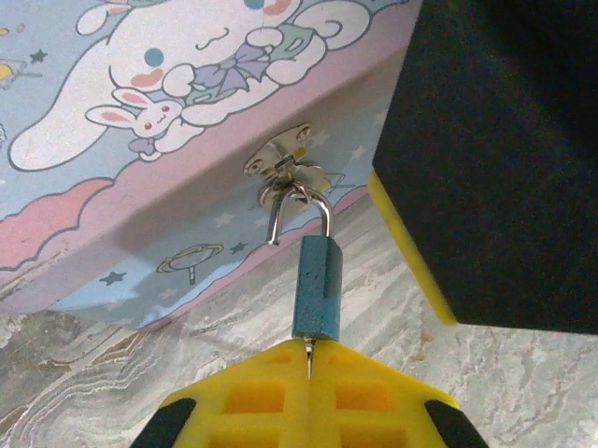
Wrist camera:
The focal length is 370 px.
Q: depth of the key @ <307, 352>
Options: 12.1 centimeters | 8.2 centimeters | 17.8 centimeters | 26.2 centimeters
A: 8.2 centimeters
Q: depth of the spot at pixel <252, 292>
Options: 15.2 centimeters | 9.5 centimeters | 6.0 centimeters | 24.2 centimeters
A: 15.2 centimeters
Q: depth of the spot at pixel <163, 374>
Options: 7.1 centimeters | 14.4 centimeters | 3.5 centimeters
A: 14.4 centimeters
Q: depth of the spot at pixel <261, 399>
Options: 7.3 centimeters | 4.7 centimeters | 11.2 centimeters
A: 7.3 centimeters
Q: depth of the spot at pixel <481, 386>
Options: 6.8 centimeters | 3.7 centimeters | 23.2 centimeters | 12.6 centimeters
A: 12.6 centimeters
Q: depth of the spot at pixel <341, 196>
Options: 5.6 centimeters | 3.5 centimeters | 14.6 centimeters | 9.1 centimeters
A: 14.6 centimeters
